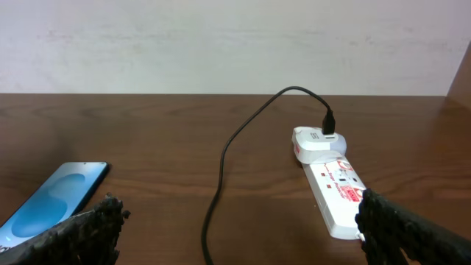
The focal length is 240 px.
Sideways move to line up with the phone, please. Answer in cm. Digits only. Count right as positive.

-22.4

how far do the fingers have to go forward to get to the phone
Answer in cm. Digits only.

16.7

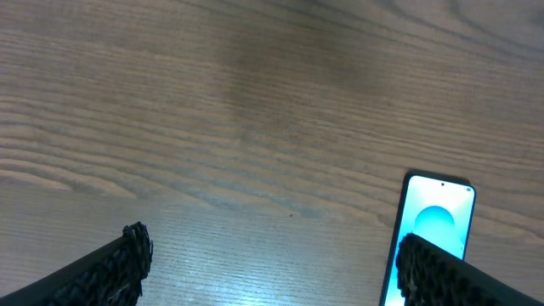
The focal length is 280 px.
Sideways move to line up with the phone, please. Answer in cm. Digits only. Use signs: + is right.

16.5

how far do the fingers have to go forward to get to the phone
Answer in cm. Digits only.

15.4

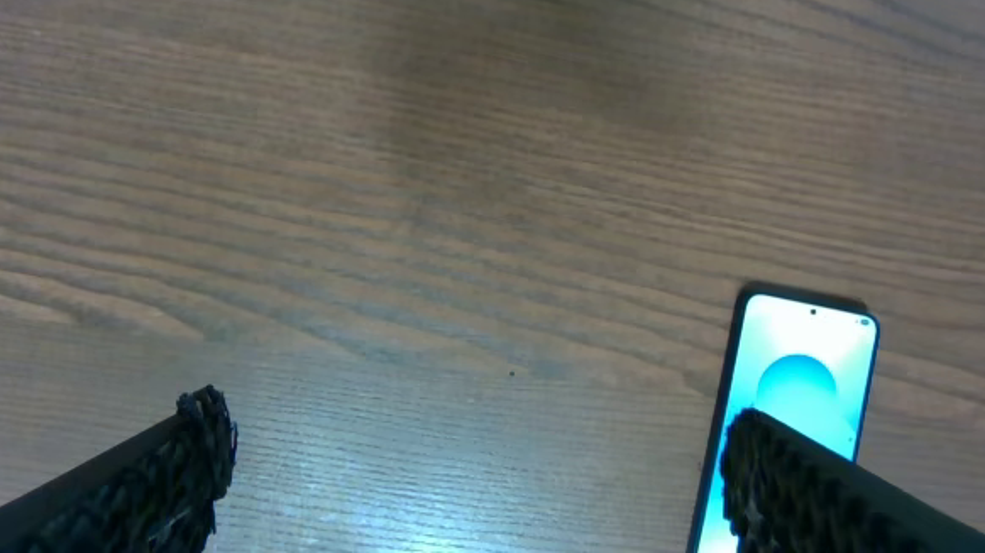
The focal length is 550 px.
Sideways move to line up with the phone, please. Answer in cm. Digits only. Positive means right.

16.7

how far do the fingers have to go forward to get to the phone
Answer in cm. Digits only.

16.2

